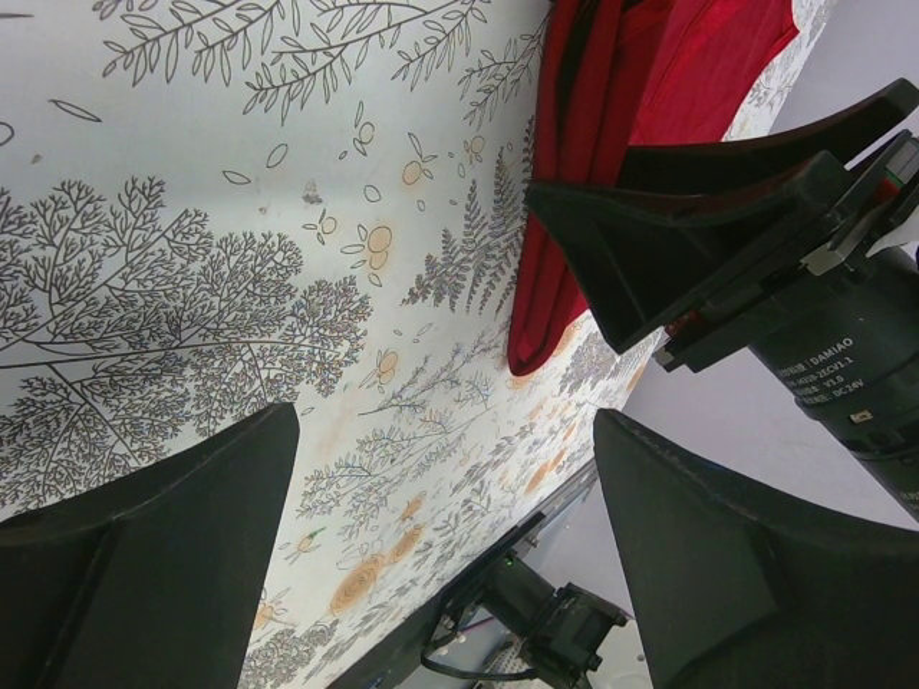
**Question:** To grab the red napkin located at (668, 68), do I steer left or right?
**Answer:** right

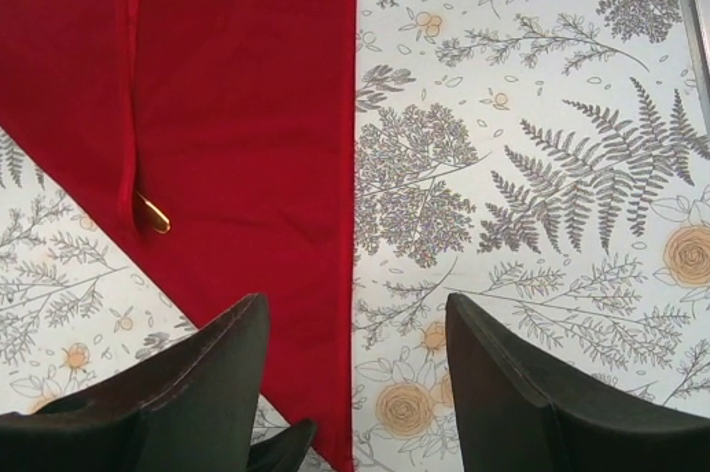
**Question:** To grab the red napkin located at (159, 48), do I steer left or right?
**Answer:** left

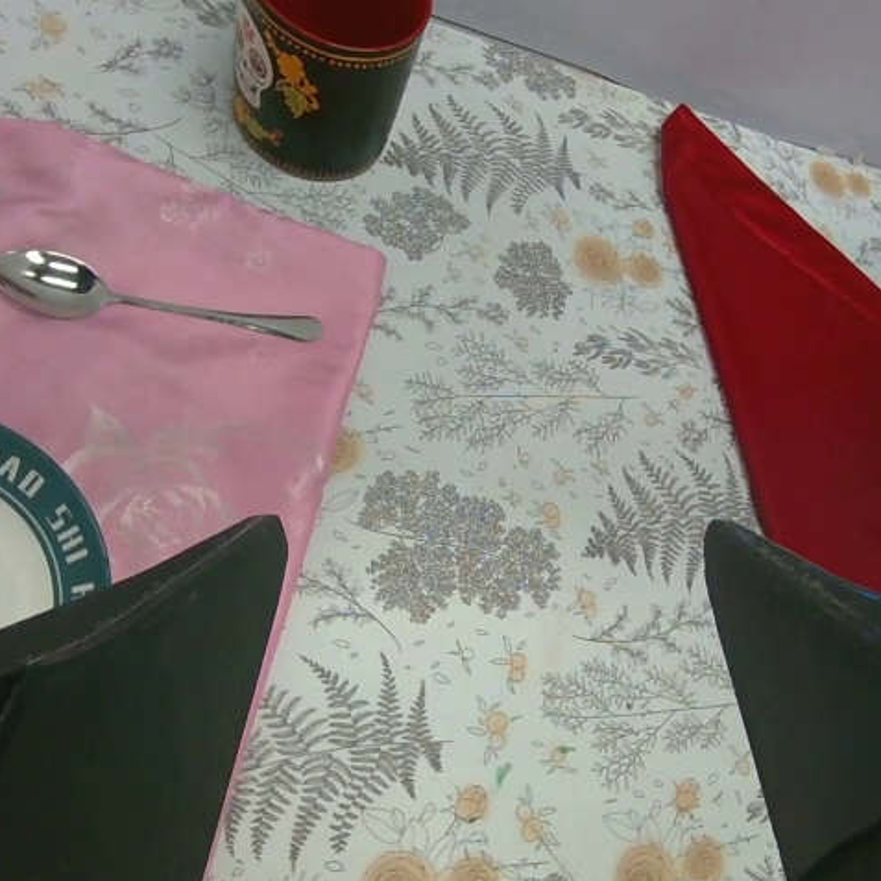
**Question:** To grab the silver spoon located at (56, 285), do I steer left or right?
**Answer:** left

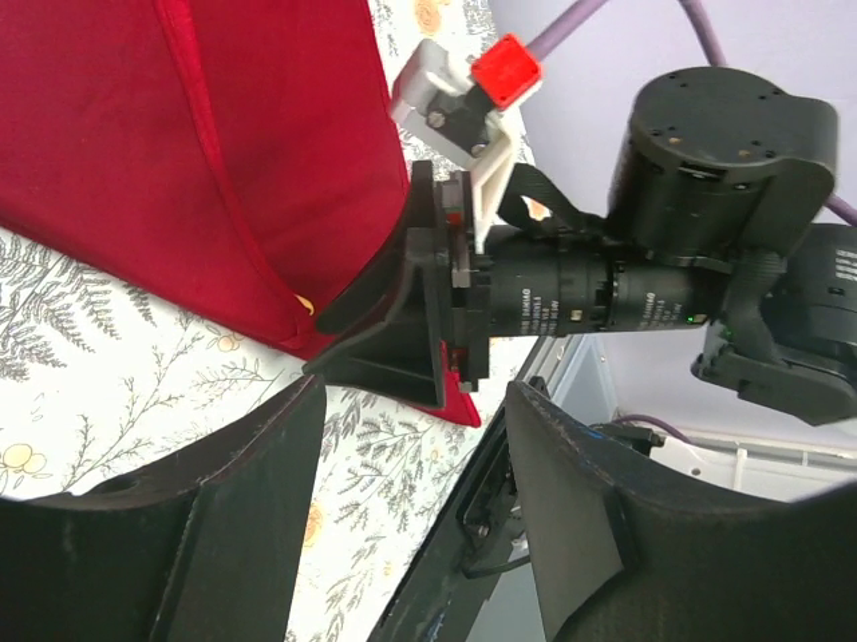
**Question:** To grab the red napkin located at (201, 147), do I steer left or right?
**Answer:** left

